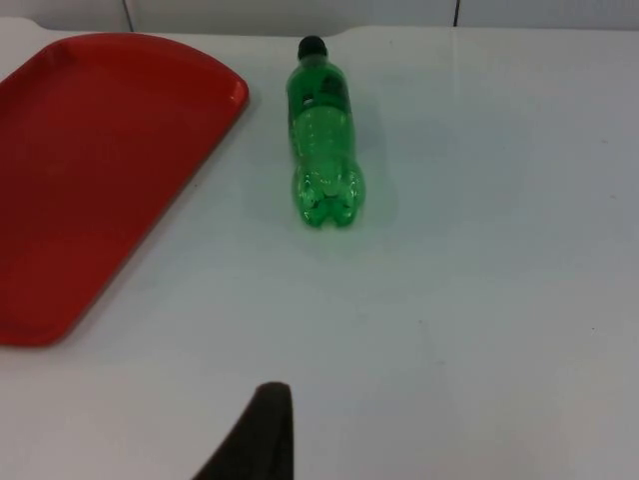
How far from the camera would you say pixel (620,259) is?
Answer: approx. 18.8 inches
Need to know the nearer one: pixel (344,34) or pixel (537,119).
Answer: pixel (537,119)
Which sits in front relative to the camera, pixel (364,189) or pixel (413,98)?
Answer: pixel (364,189)
